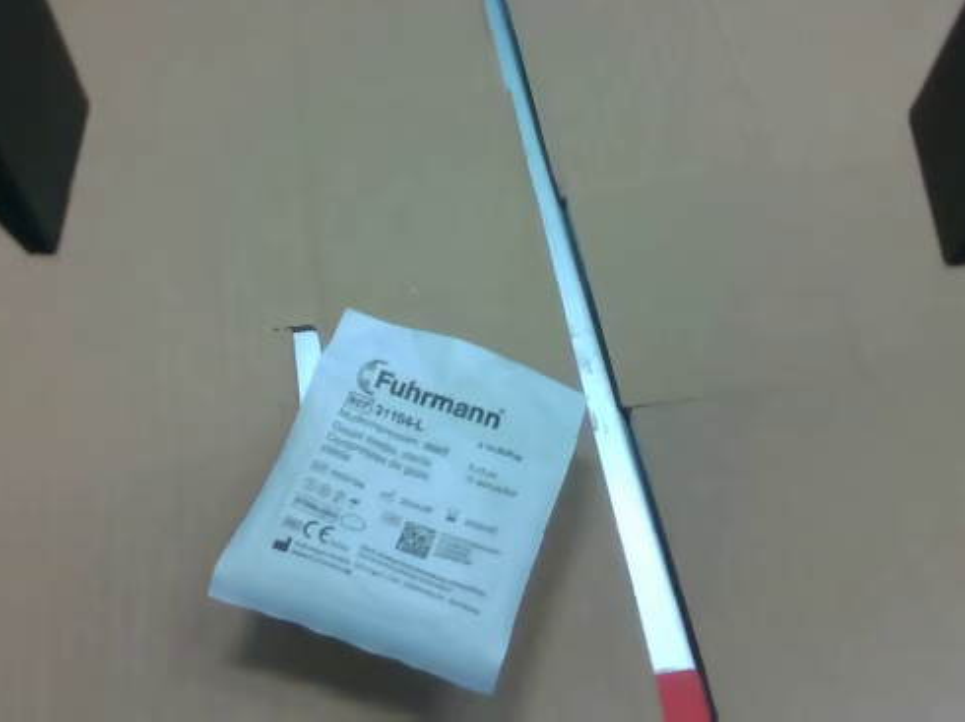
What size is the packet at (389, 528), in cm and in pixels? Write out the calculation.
Physical size ~ 8.4 cm
Edge pixels: (349, 643), (458, 339)
Size in the image = sqrt((458 - 349)**2 + (643 - 339)**2) = 323 px
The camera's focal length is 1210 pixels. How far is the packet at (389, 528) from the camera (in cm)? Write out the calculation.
Distance from the camera = focal length * physical size / size in the image = 1210 * 8.4 / 323 = 31.5 cm
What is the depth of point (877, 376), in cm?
36.1
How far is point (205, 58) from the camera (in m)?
0.441
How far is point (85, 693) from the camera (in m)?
0.308
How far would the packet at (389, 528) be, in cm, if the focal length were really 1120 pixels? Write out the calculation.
Distance from the camera = focal length * physical size / size in the image = 1120 * 8.4 / 323 = 29.1 cm
